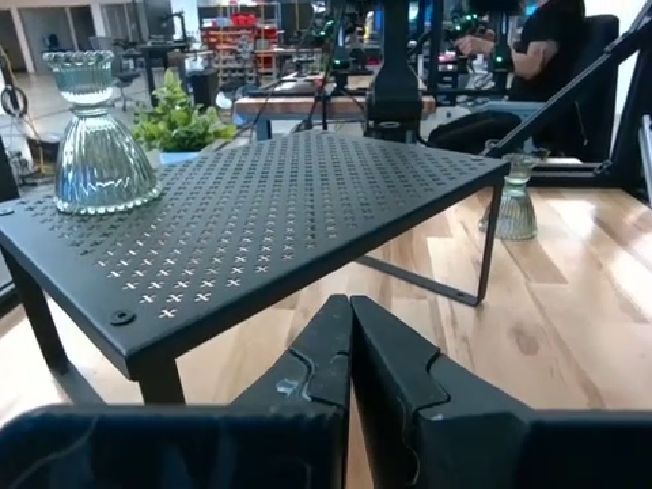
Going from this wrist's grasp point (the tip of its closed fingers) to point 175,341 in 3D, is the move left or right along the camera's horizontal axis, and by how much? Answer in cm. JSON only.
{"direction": "left", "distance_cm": 6.5}

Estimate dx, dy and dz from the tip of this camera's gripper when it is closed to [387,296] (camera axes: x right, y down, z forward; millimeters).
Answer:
(58, 34, 353)

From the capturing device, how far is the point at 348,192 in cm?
31.5

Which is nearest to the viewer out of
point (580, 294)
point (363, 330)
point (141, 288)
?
point (363, 330)

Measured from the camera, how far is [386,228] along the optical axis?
264 millimetres

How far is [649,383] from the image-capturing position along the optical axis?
0.339m

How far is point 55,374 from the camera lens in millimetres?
358

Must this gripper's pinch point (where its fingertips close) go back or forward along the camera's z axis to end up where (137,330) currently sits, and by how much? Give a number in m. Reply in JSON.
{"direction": "forward", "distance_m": 0.059}

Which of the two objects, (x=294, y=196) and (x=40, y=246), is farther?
(x=294, y=196)

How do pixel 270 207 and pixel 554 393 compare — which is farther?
pixel 554 393

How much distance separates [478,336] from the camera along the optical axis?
0.398 metres

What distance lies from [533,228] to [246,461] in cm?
62.1

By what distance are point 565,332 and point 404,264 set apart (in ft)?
0.610

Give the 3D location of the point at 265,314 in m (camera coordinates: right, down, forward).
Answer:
(-0.061, 0.070, 0.438)

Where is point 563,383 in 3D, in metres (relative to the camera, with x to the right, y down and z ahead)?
(0.183, 0.107, 0.342)

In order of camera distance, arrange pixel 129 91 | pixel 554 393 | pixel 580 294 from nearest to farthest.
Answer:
pixel 554 393
pixel 580 294
pixel 129 91

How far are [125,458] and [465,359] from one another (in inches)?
14.56

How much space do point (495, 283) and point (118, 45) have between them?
4807 millimetres

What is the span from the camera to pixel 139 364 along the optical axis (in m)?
0.160

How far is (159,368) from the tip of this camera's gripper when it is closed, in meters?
0.095

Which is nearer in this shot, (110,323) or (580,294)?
(110,323)

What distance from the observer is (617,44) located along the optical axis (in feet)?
2.176

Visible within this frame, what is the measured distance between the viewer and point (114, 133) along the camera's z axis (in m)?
0.281

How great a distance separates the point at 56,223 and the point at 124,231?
0.167 ft

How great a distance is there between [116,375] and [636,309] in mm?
483

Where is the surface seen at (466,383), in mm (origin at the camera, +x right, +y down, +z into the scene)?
(20, 20, 65)

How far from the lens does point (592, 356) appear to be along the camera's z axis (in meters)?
0.370
